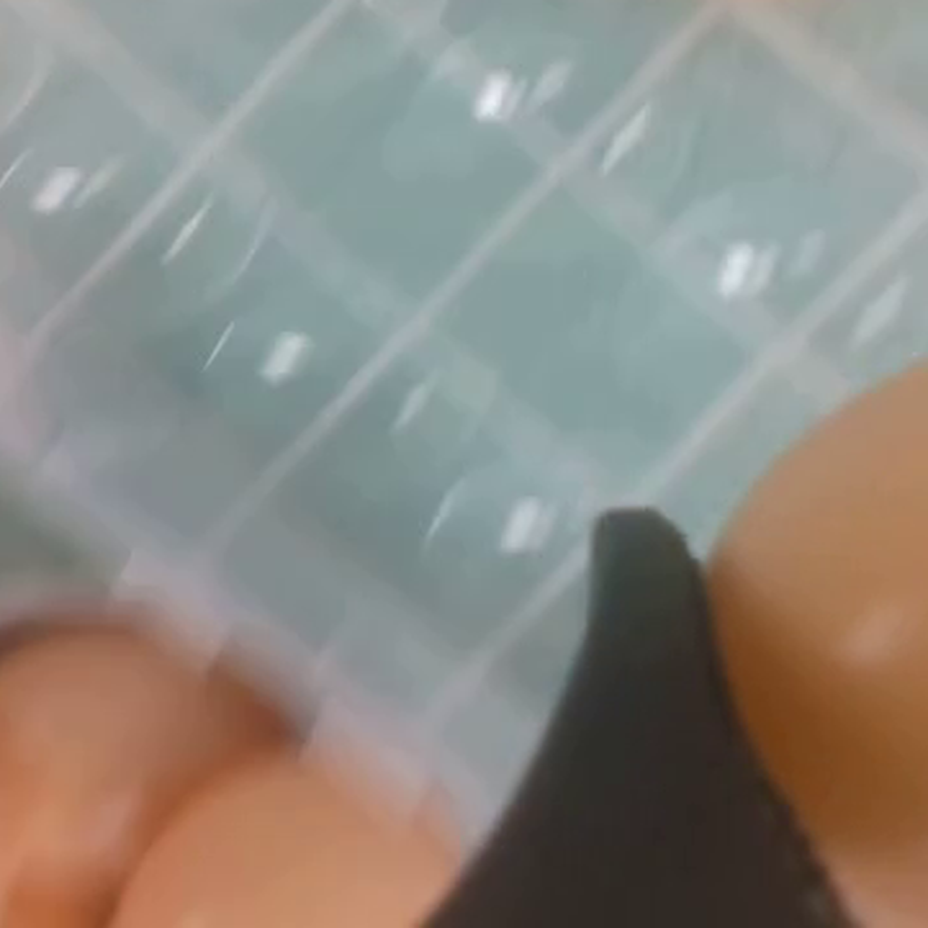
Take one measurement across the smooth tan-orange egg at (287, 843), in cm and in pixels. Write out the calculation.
Real size ≈ 3.7 cm
Opposite edges: (160, 843), (435, 843)
Size in the image = 435 - 160 = 275 px
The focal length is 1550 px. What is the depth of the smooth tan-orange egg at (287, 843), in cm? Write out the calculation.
Distance from the camera = focal length * real size / size in the image = 1550 * 3.7 / 275 = 20.9 cm
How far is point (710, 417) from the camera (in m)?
0.252
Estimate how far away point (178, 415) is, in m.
0.265
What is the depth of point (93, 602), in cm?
23.3
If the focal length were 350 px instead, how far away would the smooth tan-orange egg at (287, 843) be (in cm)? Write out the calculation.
Distance from the camera = focal length * real size / size in the image = 350 * 3.7 / 275 = 4.7 cm
